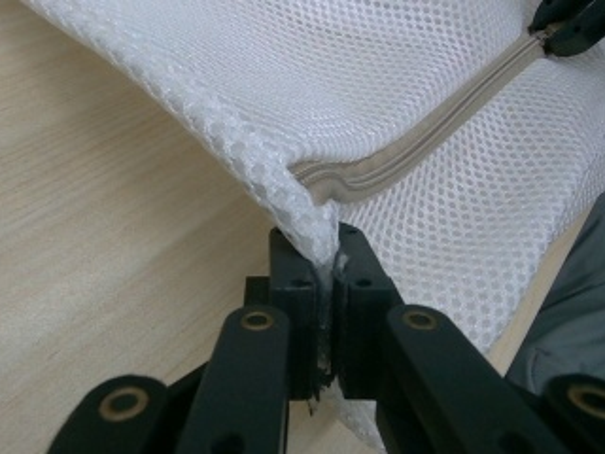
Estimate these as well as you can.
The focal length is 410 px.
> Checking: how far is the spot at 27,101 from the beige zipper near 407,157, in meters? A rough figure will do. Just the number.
0.13
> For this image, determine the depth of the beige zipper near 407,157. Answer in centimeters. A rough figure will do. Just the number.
15
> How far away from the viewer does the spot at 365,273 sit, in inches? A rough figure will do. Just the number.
3
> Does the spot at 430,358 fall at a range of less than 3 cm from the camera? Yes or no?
No
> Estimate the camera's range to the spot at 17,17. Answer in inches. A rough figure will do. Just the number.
5
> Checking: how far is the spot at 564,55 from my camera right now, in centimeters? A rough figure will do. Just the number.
21
